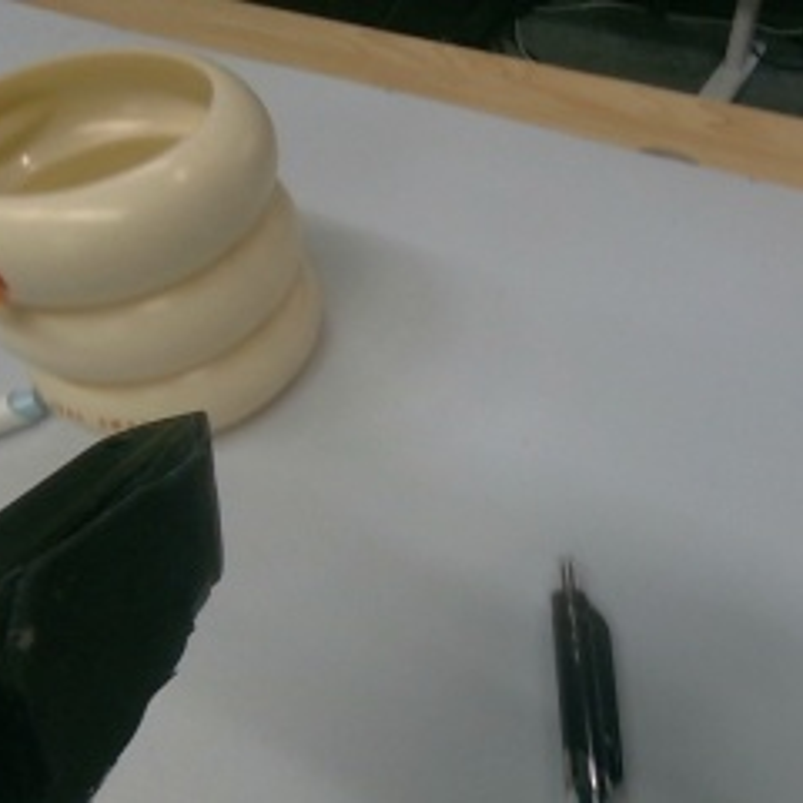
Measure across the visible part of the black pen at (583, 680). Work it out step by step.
Physical span ≈ 1.5 cm
Opposite edges: (560, 683), (613, 678)
Span in the image = √((613 - 560)² + (683 - 678)²) = 53 px
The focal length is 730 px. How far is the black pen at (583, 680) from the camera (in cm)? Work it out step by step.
Depth = focal length × physical span / span in the image = 730 × 1.5 / 53 = 20.7 cm
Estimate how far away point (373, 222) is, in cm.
32.8
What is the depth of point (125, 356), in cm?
21.2
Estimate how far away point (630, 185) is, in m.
0.341
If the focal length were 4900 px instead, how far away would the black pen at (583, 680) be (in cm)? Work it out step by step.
Depth = focal length × physical span / span in the image = 4900 × 1.5 / 53 = 138.7 cm
